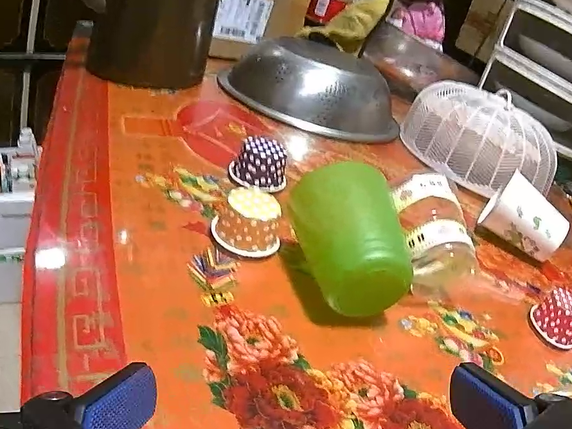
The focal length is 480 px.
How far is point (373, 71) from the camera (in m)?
0.604
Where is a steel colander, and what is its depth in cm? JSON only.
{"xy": [312, 98], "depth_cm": 54.1}
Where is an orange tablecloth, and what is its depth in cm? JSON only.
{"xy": [148, 201], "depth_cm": 33.6}
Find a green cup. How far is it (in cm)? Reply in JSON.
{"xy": [351, 237], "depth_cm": 27.4}
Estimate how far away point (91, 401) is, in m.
0.101
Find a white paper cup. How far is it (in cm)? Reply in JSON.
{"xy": [524, 217], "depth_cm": 42.7}
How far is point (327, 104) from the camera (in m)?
0.545
